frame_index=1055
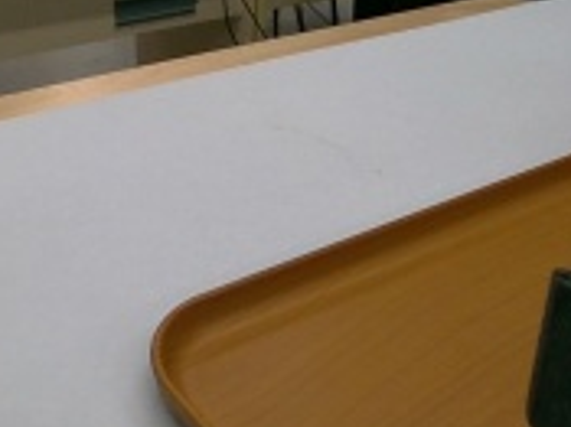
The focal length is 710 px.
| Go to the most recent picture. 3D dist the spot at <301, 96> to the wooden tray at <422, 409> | 267 millimeters |
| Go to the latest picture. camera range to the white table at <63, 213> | 306 millimeters |
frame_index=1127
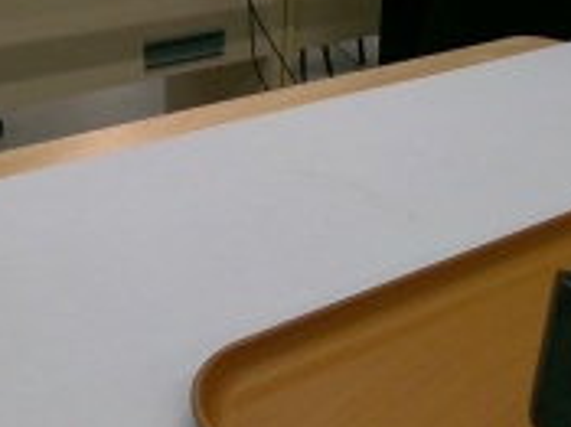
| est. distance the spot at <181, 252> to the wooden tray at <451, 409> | 142 millimeters |
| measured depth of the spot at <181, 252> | 329 millimeters |
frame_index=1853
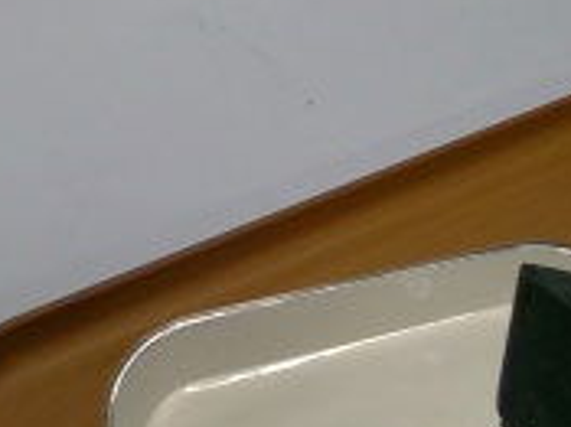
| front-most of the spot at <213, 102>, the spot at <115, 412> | The spot at <115, 412> |
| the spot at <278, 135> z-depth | 268 millimeters |
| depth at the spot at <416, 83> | 304 millimeters |
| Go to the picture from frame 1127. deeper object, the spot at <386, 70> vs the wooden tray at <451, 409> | The spot at <386, 70> |
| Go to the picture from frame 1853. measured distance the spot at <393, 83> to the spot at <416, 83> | 9 millimeters |
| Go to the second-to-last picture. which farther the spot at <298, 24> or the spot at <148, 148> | The spot at <298, 24> |
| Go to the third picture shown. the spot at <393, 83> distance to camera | 302 millimeters |
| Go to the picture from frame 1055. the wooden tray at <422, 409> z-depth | 218 millimeters |
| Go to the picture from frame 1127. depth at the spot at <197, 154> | 436 millimeters |
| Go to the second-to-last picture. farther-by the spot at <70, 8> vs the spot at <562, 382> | 1298 millimeters |
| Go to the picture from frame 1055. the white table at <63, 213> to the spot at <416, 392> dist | 170 millimeters |
